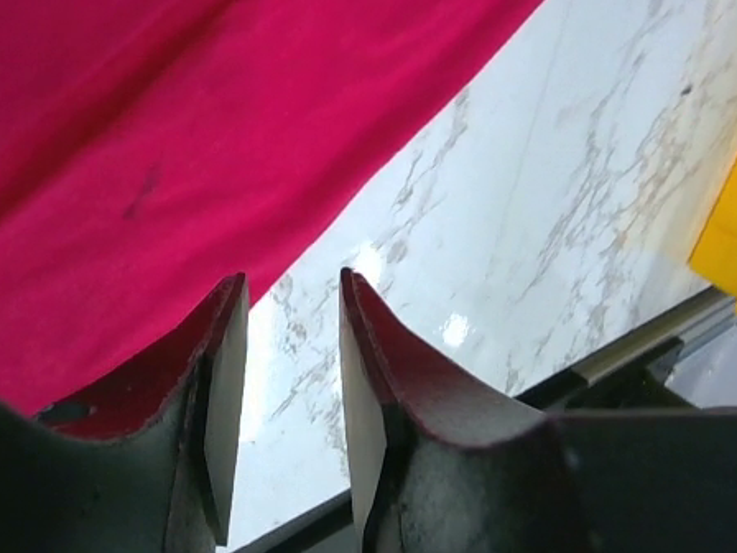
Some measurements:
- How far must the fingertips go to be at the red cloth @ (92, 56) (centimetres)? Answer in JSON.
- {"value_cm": 8.1}
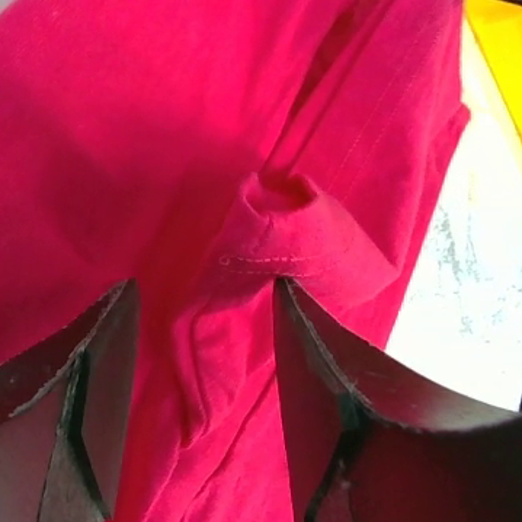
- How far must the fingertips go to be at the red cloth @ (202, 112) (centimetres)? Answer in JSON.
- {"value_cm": 6.1}
